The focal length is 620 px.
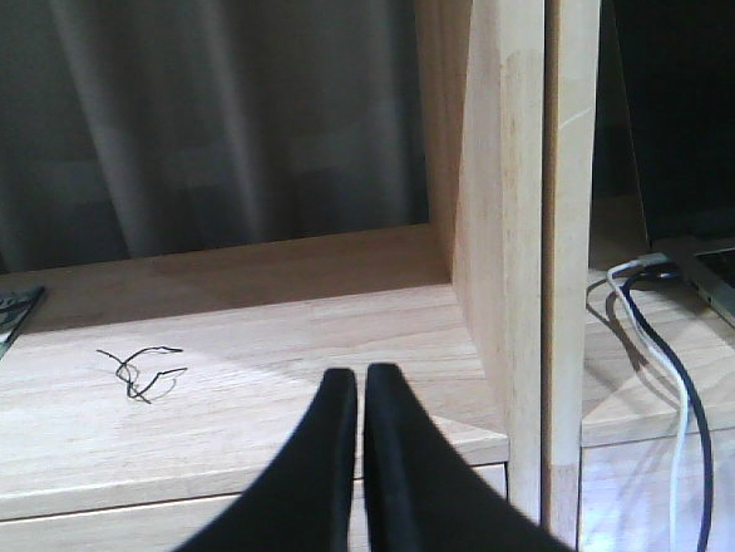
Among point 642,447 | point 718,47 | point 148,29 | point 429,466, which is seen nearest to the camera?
point 429,466

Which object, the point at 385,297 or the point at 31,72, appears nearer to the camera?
the point at 385,297

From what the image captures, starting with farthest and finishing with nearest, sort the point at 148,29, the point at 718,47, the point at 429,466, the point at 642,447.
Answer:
the point at 148,29 → the point at 718,47 → the point at 642,447 → the point at 429,466

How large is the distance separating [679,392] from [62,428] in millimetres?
365

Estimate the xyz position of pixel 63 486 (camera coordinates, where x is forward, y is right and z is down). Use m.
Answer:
(0.346, -0.167, 0.115)

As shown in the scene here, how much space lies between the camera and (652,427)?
13.87 inches

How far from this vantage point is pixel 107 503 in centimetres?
34.8

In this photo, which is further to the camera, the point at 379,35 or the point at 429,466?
the point at 379,35

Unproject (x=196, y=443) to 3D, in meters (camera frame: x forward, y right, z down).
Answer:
(0.363, -0.099, 0.097)

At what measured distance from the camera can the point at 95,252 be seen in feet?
2.208

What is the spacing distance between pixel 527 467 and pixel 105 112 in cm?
50.7

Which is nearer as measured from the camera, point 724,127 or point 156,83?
point 724,127

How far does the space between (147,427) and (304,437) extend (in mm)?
323

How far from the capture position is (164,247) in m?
0.669

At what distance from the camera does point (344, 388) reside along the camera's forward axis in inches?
4.13

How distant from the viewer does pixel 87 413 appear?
398mm

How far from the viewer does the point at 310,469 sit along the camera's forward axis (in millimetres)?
81

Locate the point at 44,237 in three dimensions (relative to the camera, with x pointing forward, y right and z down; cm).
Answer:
(66.6, -34.7, -4.1)

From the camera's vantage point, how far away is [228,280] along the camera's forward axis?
0.544 meters

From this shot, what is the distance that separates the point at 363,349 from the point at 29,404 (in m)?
0.223

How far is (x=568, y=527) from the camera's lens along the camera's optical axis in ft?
1.257

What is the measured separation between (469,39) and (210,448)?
264 millimetres

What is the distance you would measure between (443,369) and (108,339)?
26.0cm
